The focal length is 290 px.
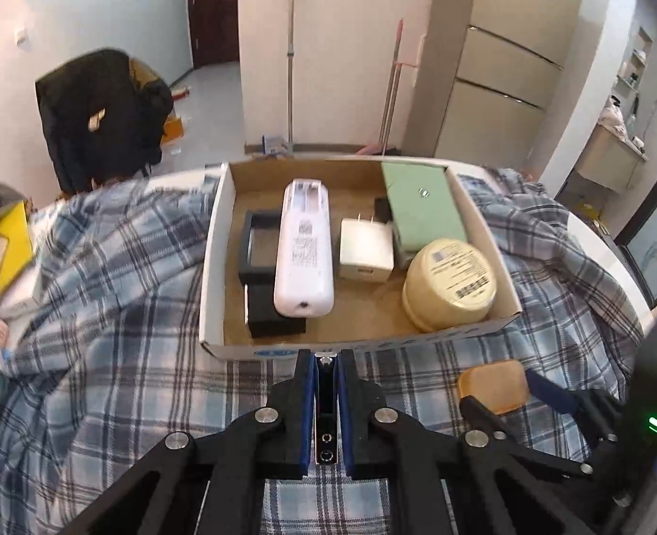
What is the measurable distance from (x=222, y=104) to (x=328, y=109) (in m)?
1.305

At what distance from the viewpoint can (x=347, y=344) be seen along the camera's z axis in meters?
0.180

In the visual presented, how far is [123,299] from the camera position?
204 millimetres

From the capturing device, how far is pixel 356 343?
0.179m

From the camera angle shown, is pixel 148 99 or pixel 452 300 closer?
pixel 452 300

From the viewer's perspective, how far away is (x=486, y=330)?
216mm

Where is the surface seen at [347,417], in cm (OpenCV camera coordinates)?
(0.6, 4.3, 7.7)

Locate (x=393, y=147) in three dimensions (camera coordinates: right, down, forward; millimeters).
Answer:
(388, -726, 1640)

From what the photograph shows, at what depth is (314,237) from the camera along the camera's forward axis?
0.707 ft

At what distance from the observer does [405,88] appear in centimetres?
134.9

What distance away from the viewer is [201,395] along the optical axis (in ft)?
0.586

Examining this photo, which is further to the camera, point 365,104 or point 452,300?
point 365,104

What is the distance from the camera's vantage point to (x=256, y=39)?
1.102 m

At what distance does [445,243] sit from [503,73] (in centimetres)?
118.1

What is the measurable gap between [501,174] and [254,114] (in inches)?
57.46

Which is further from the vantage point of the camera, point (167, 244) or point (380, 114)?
point (380, 114)

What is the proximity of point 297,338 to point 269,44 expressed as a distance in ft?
4.957

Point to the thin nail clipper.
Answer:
(325, 409)
